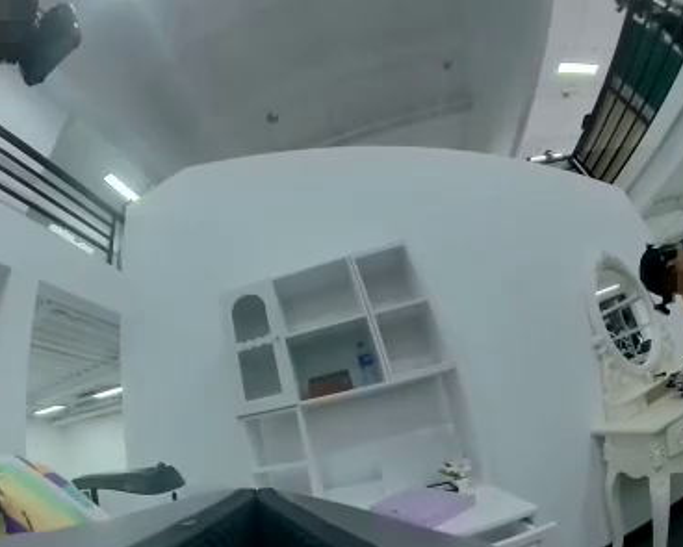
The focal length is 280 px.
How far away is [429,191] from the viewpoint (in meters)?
2.021

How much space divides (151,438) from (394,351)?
5.597 feet

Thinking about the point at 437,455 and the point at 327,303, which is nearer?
the point at 437,455

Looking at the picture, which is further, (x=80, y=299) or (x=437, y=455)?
(x=80, y=299)

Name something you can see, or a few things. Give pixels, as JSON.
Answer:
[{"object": "clothing", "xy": [36, 494]}]

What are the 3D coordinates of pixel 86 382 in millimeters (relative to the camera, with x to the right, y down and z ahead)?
(-4479, 1734, 3363)

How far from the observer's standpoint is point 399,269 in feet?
5.439

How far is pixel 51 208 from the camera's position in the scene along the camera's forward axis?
1835 mm

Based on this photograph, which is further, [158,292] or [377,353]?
[158,292]

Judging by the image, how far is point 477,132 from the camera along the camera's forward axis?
6438 mm

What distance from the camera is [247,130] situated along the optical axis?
16.860 feet

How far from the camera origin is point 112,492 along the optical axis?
0.712 m

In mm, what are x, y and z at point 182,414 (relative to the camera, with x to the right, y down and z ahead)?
(-1003, 888, 1445)

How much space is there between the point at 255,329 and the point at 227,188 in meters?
1.542

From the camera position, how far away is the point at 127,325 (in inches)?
73.13

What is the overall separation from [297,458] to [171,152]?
17.661 feet

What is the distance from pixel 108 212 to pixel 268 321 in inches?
105.28

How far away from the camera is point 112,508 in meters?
0.661
